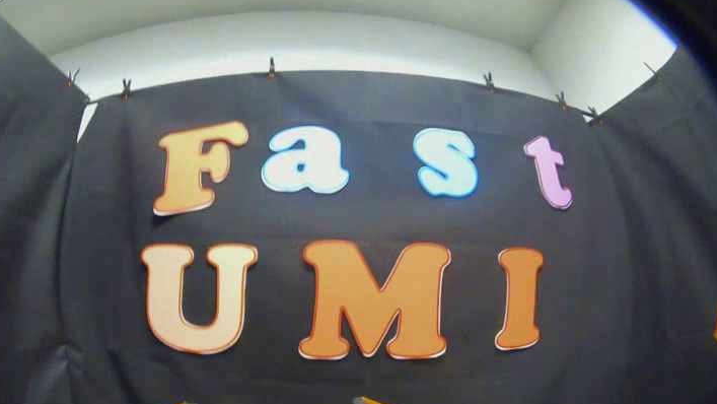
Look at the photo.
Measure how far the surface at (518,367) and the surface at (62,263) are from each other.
47.4 inches

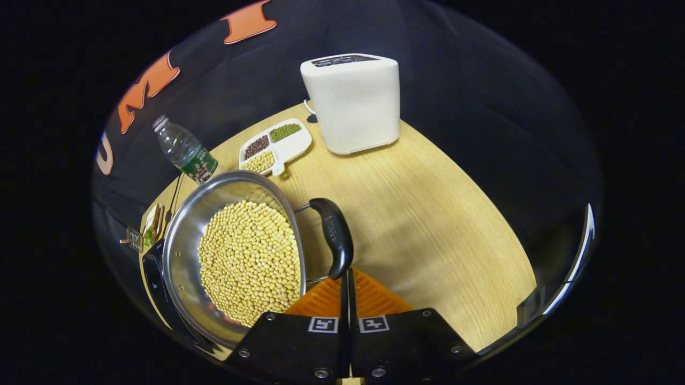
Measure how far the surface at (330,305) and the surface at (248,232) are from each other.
6.9 inches

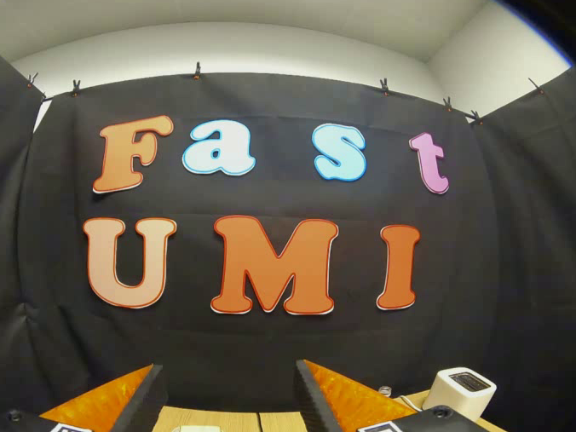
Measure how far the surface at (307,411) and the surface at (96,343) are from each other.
31.8 inches

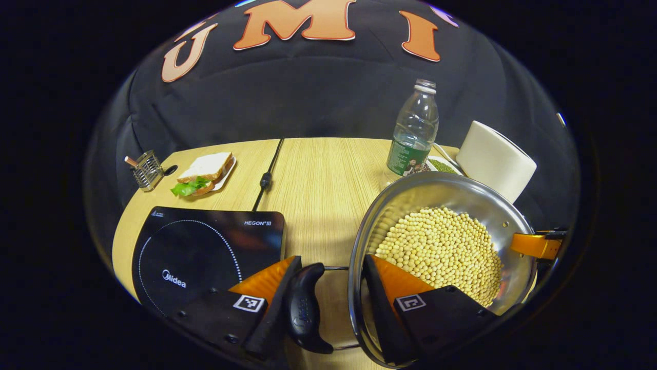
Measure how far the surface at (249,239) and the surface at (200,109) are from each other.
20.6 inches

